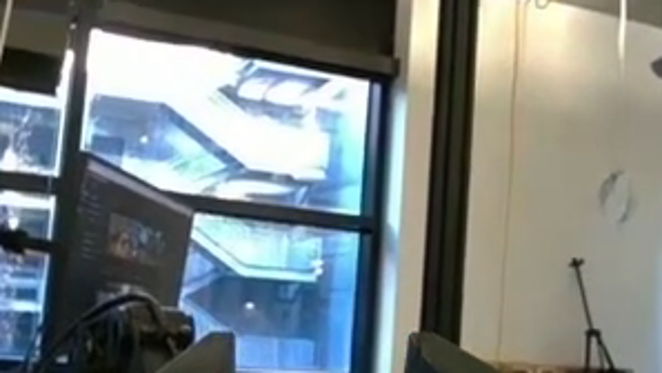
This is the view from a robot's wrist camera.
Seen from the camera, point (52, 1) lies at a depth of 3.3 metres.
Point (216, 280) appears at a camera distance of 3.5 metres.
The vector from point (454, 136) to point (314, 87) has a length of 3.0 metres.
Measured from the camera, point (294, 83) sits behind point (454, 136) by 2.9 metres.
The range from the camera to point (314, 87) is 3.8 metres.
The distance between the camera and point (323, 81) comes out to 3.8 metres.
Point (576, 236) has a depth from the camera of 3.6 metres.
